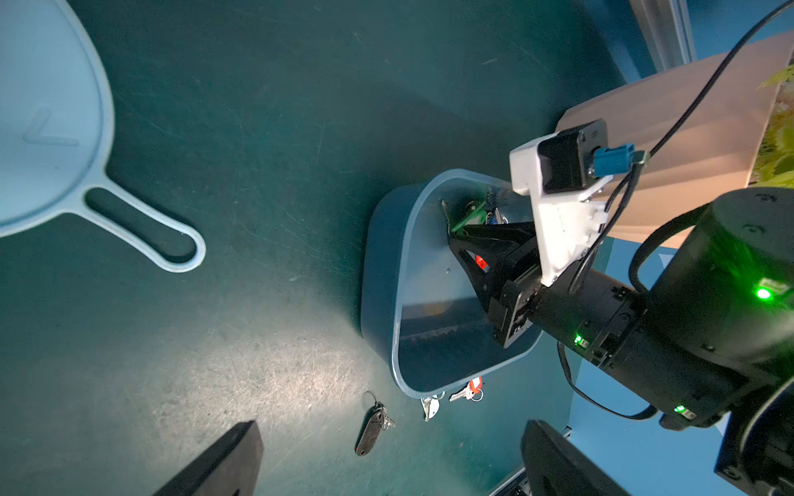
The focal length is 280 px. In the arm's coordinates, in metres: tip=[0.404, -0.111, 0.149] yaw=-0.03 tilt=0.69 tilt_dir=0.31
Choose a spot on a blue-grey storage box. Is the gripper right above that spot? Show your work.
Blue-grey storage box: at (426, 327)
Where the gripper would land: (277, 299)
Offset right in the image ~ 0.146 m
Offset up in the image ~ -0.065 m
Image right, in the arm's axes = (cos(yaw), sin(yaw)) = (cos(-0.03), sin(-0.03)) = (1.000, -0.030)
Image up, in the arm's axes = (-sin(yaw), cos(yaw)) = (0.030, 1.000)
Move = offset right * image right + offset up * image up = 0.146 * (1.000, -0.030) + (-0.065) * (0.030, 1.000) = (0.144, -0.069) m
Goal = tip + move = (0.404, -0.111) + (0.144, -0.069) = (0.548, -0.180) m
Length of the move = sqrt(0.144**2 + (-0.069)**2) = 0.160 m
Lined up (within 0.02 m)? 0.160 >= 0.02, so no
